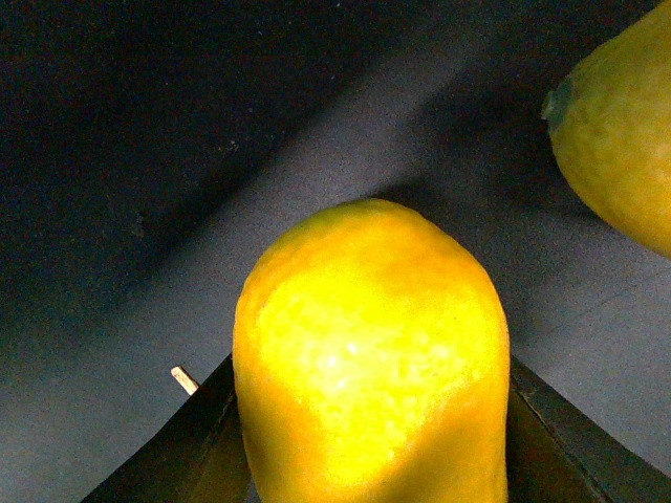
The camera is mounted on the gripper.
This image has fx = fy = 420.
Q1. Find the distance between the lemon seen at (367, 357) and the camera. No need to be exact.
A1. 60 mm

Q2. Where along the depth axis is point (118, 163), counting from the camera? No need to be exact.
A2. 117 mm

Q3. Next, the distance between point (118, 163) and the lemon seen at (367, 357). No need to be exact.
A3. 96 mm

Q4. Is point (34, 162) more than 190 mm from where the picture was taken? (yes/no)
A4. no

